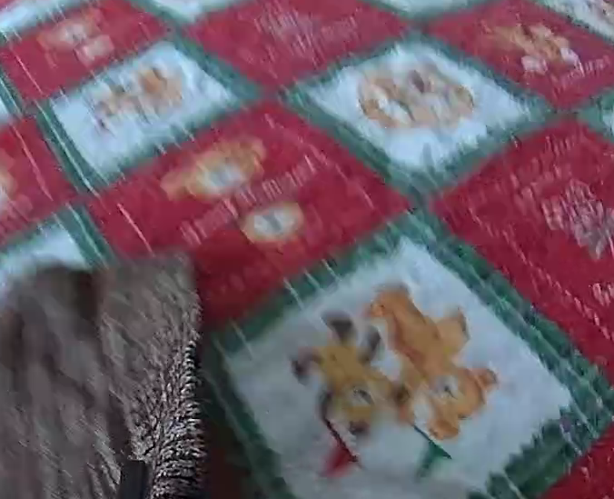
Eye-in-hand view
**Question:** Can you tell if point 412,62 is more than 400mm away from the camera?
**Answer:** No.

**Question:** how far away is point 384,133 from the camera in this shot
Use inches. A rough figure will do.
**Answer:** Roughly 9in.

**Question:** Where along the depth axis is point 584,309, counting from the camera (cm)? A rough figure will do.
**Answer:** Maybe 16cm.

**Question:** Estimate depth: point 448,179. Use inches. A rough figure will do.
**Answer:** It's about 8in away.

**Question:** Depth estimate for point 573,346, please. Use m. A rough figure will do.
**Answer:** Estimated at 0.16m.

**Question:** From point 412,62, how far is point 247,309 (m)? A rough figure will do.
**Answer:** roughly 0.16m

